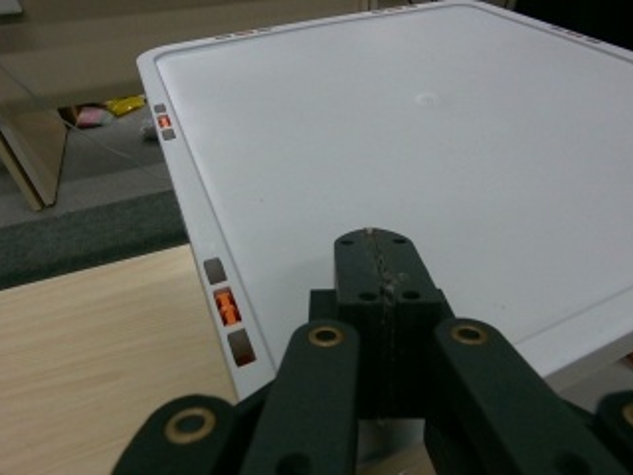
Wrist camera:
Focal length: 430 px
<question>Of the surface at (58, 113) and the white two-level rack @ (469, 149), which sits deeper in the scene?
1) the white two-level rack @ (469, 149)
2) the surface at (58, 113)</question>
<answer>2</answer>
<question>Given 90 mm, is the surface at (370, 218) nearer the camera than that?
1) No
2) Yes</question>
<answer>1</answer>
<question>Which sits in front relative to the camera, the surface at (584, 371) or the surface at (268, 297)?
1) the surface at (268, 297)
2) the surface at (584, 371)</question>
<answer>2</answer>
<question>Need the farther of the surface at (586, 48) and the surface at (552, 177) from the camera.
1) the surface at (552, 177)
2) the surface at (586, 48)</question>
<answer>2</answer>
